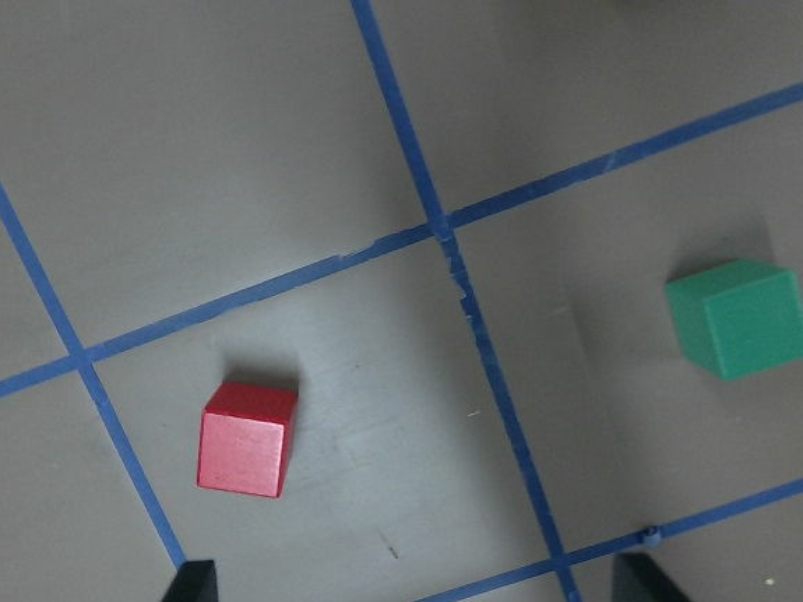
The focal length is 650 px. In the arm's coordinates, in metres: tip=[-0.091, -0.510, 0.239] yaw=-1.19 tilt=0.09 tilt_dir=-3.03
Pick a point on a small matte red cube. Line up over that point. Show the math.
Small matte red cube: pixel (249, 419)
Where the gripper would land: (392, 351)
Error right in the picture ≈ -0.080 m
Error up in the picture ≈ -0.026 m
Picture right, in the arm's axes = (cos(yaw), sin(yaw)) = (cos(-1.19), sin(-1.19)) = (0.372, -0.928)
Picture up, in the arm's axes = (-sin(yaw), cos(yaw)) = (0.928, 0.372)
Move = error right × picture right + error up × picture up = -0.080 × (0.372, -0.928) + (-0.026) × (0.928, 0.372) = (-0.054, 0.065) m
Target = tip + move = (-0.091, -0.510) + (-0.054, 0.065) = (-0.145, -0.445) m
Length of the move = √((-0.054)² + 0.065²) = 0.085 m
Lined up before the move (within 0.02 m)? 0.085 ≥ 0.02, so no
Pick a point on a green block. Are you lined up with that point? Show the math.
Green block: pixel (736, 310)
Where the gripper would land: (392, 351)
Error right in the picture ≈ 0.181 m
Error up in the picture ≈ 0.029 m
Picture right, in the arm's axes = (cos(yaw), sin(yaw)) = (cos(-1.19), sin(-1.19)) = (0.372, -0.928)
Picture up, in the arm's axes = (-sin(yaw), cos(yaw)) = (0.928, 0.372)
Move = error right × picture right + error up × picture up = 0.181 × (0.372, -0.928) + 0.029 × (0.928, 0.372) = (0.094, -0.157) m
Target = tip + move = (-0.091, -0.510) + (0.094, -0.157) = (0.003, -0.667) m
Length of the move = √(0.094² + (-0.157)²) = 0.183 m
Lined up (within 0.02 m)? 0.183 ≥ 0.02, so no
